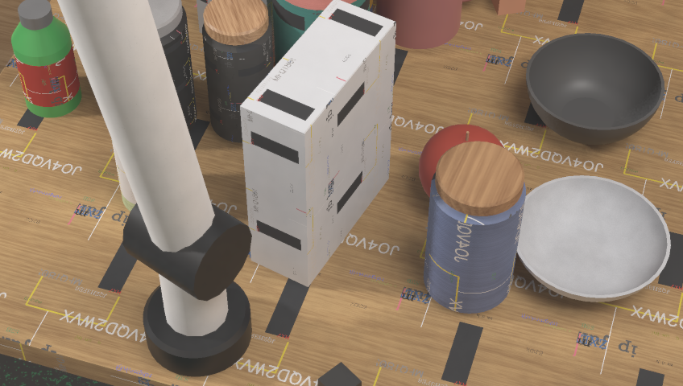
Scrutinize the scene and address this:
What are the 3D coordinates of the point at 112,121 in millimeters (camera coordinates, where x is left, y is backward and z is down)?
(150, -904, -47)

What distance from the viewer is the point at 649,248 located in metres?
1.210

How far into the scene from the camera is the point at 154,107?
2.938 ft

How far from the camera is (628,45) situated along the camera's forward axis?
132.7 centimetres

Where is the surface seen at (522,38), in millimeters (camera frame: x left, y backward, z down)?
(-184, -1409, -158)

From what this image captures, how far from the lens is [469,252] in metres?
1.113

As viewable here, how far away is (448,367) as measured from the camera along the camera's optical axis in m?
1.146

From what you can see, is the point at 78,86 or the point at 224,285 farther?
the point at 78,86

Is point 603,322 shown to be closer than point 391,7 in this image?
Yes

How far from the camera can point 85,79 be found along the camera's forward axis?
4.484 feet

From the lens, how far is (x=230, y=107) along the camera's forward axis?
4.163 feet

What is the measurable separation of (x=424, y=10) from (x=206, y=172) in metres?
0.271

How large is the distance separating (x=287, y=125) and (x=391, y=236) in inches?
8.65

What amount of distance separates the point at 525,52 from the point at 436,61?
0.301ft

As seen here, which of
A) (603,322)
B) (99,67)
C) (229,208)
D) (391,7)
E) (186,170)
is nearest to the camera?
(99,67)

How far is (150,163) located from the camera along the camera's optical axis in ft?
3.082

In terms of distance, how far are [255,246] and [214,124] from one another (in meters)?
0.160

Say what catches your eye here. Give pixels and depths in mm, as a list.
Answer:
- jar (234, 59): 1221 mm
